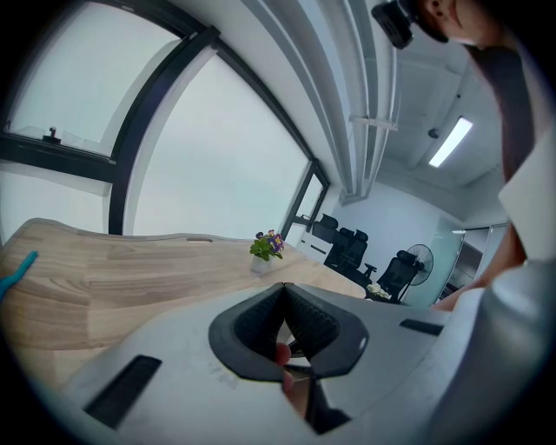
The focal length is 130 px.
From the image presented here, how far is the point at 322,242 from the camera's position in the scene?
1.359m

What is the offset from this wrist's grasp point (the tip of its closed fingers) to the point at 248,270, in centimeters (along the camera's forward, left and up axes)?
(36.8, 12.9, -13.9)

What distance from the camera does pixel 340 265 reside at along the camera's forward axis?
1868 millimetres

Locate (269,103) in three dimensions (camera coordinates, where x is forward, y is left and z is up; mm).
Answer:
(834, 78, 931)

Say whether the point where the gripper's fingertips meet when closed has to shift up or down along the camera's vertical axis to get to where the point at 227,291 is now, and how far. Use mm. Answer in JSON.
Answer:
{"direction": "down", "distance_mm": 148}

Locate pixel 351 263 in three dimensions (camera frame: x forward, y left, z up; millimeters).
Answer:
(1775, -1081, -648)

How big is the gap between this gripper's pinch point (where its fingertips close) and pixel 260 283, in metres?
0.370

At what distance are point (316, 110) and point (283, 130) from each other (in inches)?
15.17

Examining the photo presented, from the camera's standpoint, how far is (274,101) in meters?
0.822

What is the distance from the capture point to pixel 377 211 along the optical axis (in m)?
2.715

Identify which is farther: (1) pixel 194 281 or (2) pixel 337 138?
(2) pixel 337 138

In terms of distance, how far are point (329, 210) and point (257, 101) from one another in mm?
2052

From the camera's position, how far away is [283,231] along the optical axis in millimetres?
1761

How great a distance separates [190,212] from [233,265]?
59.2 centimetres

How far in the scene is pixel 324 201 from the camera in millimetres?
2420

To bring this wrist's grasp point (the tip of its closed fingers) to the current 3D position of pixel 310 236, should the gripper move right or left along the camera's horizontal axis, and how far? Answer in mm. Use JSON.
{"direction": "right", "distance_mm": 341}

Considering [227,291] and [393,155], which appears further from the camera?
[393,155]

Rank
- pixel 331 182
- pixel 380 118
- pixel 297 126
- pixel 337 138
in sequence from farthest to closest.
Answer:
pixel 331 182, pixel 337 138, pixel 297 126, pixel 380 118

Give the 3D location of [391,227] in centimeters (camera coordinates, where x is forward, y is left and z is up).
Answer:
(251.1, -260.8, -15.1)

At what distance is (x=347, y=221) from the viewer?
3.045 metres

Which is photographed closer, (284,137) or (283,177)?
(284,137)

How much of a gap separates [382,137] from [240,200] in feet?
4.798

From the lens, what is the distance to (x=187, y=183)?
0.707 m

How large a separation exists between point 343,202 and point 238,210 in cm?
287.9

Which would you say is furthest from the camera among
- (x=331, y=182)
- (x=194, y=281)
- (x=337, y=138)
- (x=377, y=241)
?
(x=377, y=241)

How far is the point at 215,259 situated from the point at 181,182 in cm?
57.0

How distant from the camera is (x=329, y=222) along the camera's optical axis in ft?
6.255
